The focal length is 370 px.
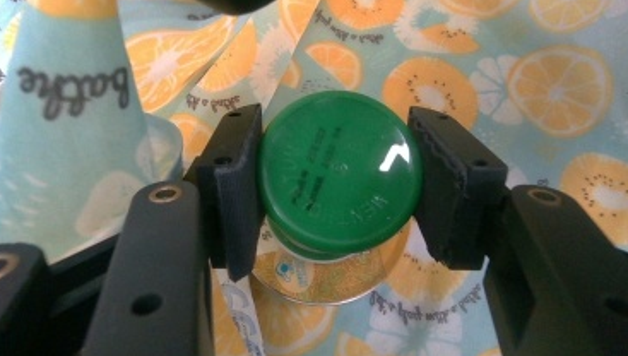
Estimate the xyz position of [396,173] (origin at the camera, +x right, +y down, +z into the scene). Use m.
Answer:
(0.018, -0.001, 0.082)

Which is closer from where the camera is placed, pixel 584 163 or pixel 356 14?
pixel 584 163

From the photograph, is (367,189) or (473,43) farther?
(473,43)

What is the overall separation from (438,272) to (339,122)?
0.10 metres

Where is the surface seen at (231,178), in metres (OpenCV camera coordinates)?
(-0.017, 0.000, 0.075)

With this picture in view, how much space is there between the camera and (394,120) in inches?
3.42

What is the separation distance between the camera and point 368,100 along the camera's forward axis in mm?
88

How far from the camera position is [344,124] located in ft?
0.28

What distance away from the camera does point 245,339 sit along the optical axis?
12.8 centimetres

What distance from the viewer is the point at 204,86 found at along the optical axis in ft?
0.61

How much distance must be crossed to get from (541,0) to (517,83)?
1.85 inches

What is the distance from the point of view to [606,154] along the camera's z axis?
181mm

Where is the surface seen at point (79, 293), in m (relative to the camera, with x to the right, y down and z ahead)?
(-0.042, 0.020, 0.065)

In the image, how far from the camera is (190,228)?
65mm

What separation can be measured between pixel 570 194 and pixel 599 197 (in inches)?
0.52

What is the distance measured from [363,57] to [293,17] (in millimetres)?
44

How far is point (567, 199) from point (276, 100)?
0.451 ft

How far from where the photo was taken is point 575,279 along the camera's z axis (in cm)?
5.5

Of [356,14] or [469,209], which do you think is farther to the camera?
[356,14]

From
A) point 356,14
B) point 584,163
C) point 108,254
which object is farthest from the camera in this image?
point 356,14

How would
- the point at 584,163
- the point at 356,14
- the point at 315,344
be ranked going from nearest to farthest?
the point at 315,344, the point at 584,163, the point at 356,14

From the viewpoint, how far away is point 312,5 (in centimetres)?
20.0

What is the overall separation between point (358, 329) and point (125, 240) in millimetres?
116
